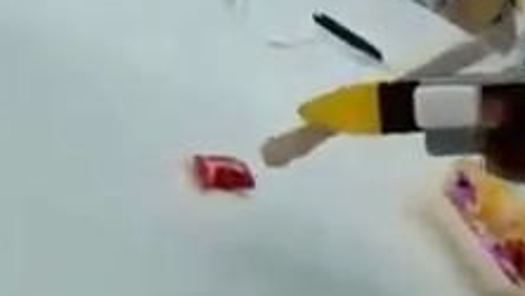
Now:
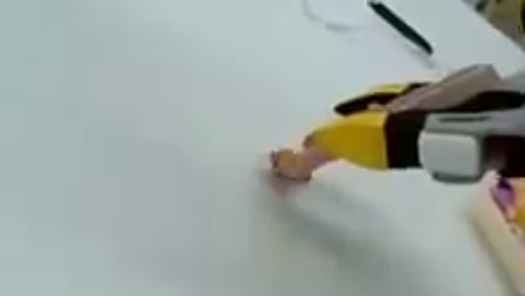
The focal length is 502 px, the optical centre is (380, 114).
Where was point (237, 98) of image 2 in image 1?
[181, 128]
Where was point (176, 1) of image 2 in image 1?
[116, 39]
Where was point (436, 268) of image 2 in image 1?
[396, 273]
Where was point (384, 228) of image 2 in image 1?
[339, 239]
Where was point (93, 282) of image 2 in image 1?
out of view
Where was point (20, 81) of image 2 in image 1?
out of view
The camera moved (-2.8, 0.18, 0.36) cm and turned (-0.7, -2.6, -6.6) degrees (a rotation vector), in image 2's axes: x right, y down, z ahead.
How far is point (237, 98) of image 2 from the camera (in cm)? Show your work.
Match in image 1: (181, 128)
Lens distortion: too large to triangulate
Estimated depth ~ 36.5 cm
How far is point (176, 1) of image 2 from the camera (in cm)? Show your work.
Match in image 1: (116, 39)
Lens distortion: too large to triangulate
Estimated depth ~ 39.3 cm
